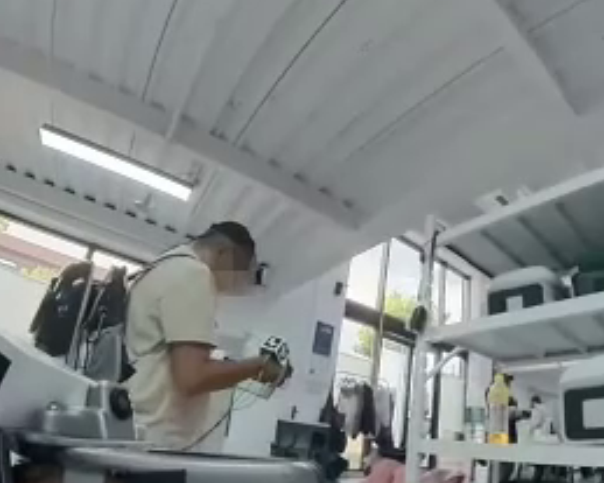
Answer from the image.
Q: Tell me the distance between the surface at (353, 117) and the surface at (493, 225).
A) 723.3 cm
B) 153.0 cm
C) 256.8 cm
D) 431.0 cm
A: B)
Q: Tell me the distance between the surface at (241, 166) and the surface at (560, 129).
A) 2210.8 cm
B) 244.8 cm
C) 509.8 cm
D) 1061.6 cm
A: B)
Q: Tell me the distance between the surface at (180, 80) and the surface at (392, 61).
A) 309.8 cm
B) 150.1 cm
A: B)
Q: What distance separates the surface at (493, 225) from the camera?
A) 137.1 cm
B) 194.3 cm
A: A)
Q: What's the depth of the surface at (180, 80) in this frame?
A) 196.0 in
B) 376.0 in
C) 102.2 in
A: C)
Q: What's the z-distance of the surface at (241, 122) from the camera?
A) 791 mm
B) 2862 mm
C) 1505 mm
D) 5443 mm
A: B)
